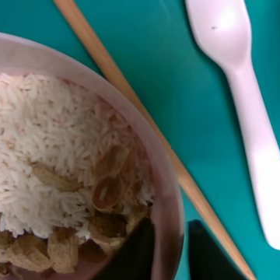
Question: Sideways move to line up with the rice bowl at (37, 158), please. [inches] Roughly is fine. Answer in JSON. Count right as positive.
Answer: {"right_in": -2}

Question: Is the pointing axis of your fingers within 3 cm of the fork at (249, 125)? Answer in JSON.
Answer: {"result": false}

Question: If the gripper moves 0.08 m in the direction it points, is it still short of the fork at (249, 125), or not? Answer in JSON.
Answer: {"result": false}

